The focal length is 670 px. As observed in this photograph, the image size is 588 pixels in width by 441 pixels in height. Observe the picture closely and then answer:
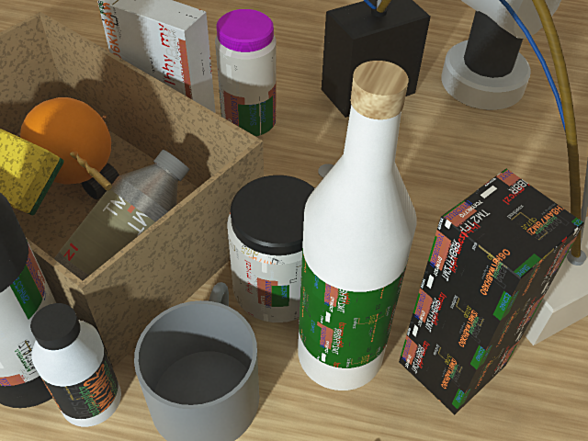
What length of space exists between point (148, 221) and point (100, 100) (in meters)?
0.22

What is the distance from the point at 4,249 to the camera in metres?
0.43

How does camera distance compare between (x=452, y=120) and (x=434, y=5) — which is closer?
(x=452, y=120)

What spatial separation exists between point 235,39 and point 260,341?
11.64 inches

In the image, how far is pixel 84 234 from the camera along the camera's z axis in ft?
1.88

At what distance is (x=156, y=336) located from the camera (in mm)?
529

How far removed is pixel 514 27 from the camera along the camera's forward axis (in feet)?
2.32

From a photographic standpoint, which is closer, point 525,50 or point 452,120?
point 452,120

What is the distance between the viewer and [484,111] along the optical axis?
2.635ft

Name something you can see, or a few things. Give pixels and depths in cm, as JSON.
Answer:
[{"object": "bottle", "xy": [356, 240], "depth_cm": 41.8}, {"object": "sponge", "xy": [8, 164], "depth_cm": 59.5}]

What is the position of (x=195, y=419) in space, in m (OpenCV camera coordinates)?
(-0.071, 0.143, 0.485)

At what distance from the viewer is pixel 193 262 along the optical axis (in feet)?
1.96

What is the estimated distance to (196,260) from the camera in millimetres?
600

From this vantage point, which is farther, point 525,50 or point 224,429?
point 525,50

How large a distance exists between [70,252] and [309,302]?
0.710 feet

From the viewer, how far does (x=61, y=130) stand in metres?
0.62

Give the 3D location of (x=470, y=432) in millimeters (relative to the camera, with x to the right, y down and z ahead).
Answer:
(146, 175, 544)

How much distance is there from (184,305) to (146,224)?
0.09 metres
